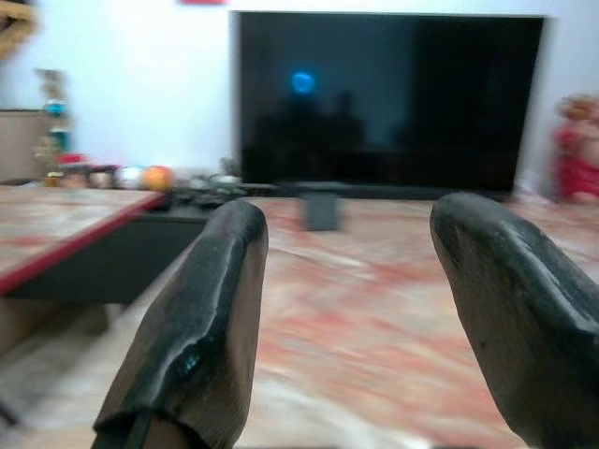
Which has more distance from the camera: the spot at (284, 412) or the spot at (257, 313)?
the spot at (284, 412)

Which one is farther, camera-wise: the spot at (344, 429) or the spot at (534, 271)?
the spot at (344, 429)

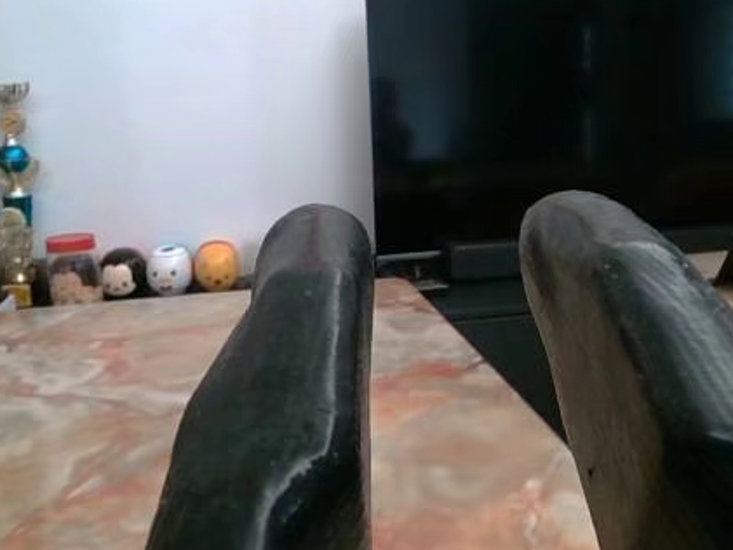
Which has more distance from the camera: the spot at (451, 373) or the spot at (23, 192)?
the spot at (23, 192)

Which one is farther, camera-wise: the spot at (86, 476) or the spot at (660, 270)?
the spot at (86, 476)

